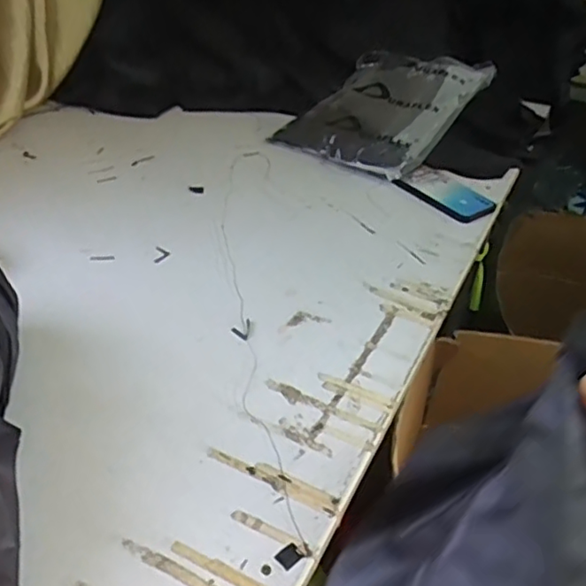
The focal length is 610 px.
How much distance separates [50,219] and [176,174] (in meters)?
0.21

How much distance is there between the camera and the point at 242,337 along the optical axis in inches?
26.60

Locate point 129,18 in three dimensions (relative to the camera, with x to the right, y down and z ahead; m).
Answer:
(-0.313, -0.527, 1.172)

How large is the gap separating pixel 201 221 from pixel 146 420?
13.41 inches

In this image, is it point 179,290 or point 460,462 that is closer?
point 460,462

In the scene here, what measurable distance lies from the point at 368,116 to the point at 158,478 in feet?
2.41

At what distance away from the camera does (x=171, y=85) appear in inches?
45.97

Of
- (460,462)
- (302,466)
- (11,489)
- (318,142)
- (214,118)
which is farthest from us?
(214,118)

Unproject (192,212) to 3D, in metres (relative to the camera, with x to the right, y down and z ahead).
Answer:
(-0.141, -0.112, 0.856)

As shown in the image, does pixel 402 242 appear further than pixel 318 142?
No

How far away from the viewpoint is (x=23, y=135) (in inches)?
40.07

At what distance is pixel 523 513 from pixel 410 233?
583 millimetres

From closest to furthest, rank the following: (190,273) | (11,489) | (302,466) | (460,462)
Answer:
1. (460,462)
2. (11,489)
3. (302,466)
4. (190,273)

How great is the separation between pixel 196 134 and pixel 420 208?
1.334 feet

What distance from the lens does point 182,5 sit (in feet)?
3.89

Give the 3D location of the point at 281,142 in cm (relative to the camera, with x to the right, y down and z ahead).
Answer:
(-1.9, -25.6, 103.7)

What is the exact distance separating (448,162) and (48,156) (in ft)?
2.11

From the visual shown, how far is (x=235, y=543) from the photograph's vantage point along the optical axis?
487mm

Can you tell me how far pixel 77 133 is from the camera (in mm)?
1044

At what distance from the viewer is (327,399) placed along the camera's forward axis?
24.10 inches

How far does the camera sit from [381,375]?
64.0 cm

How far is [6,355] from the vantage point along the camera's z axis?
0.52 m
